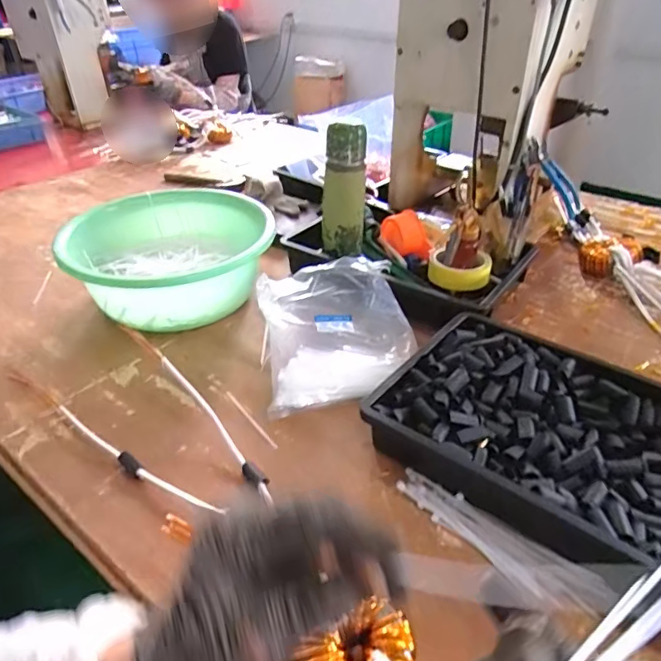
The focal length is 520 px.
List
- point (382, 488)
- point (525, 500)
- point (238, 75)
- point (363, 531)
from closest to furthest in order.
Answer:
point (363, 531) < point (525, 500) < point (382, 488) < point (238, 75)

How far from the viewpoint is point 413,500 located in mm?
524

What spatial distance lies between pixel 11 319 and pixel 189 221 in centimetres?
32.0

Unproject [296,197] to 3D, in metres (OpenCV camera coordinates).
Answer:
(-0.072, -0.279, 1.092)

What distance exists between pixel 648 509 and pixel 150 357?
60.8 cm

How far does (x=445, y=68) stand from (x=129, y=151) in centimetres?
101.6

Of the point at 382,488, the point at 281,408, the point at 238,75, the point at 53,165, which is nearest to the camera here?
the point at 382,488

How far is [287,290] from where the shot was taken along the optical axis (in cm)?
75.1

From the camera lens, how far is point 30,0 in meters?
1.457

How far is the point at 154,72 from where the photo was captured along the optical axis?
1.662m

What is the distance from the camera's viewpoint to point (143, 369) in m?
0.703

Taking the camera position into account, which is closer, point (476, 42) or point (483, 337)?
point (483, 337)

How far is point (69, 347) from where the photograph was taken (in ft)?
2.445

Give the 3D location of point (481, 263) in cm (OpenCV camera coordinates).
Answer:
(23.2, -10.3, 80.1)

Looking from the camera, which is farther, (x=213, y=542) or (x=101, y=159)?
(x=101, y=159)

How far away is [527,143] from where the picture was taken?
86.5 centimetres

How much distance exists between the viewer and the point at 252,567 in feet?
0.709

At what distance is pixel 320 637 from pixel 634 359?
572 mm

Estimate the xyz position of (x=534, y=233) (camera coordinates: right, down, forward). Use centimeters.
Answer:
(39.7, -18.8, 101.5)

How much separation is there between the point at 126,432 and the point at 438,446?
0.358 meters

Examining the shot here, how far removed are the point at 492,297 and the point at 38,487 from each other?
0.612 meters

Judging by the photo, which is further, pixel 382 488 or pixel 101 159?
pixel 101 159

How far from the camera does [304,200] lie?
1078 mm
